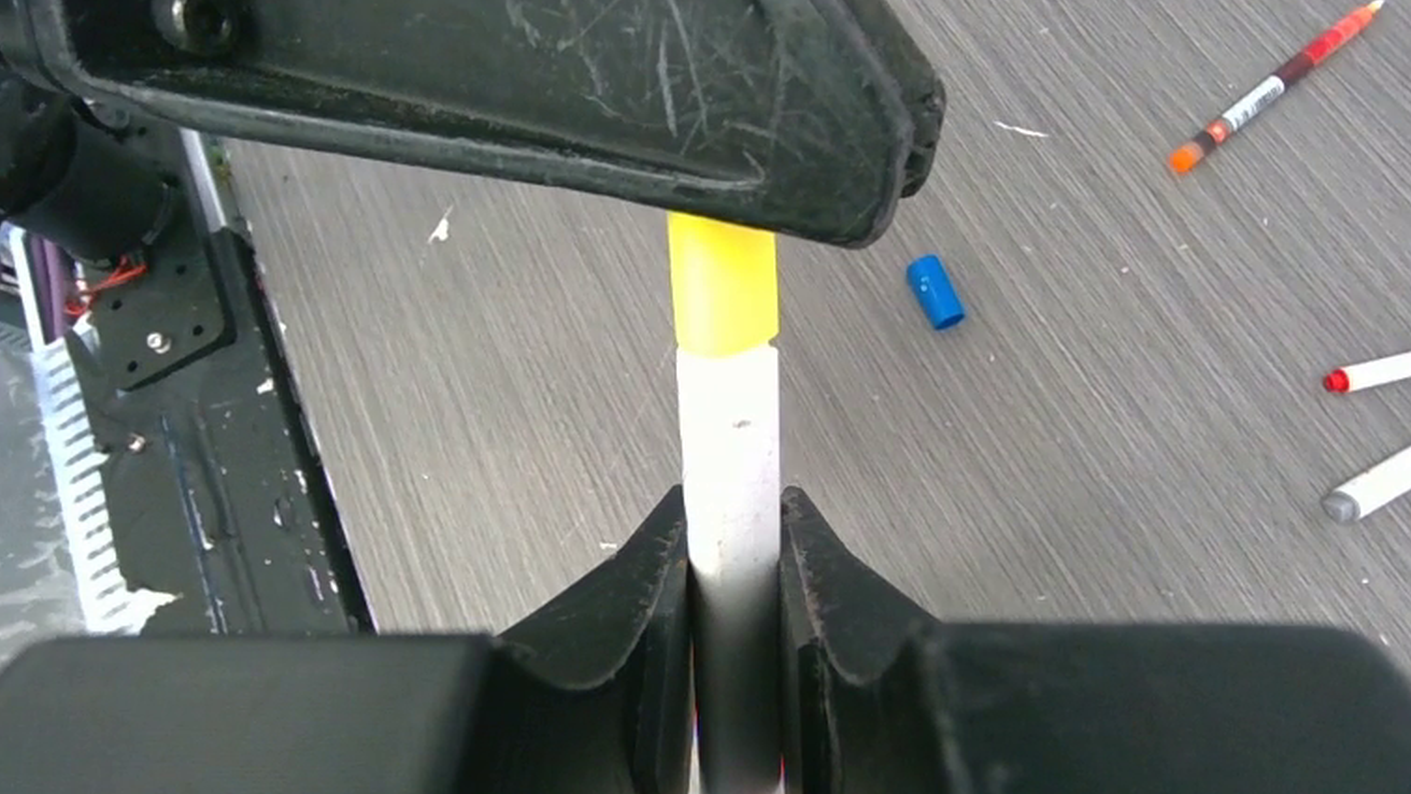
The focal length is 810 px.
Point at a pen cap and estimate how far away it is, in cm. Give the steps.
Pixel: (926, 271)
Endpoints: (917, 259), (951, 325)
Size in the image = √((951 − 917)² + (325 − 259)²) = 74 px
Actual size ≈ 3.3 cm
Distance from the camera = focal length × actual size ÷ size in the image = 810 × 3.3 ÷ 74 = 36.1 cm
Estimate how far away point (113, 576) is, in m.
0.393
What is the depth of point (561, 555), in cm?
36.2
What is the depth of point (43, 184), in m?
0.371
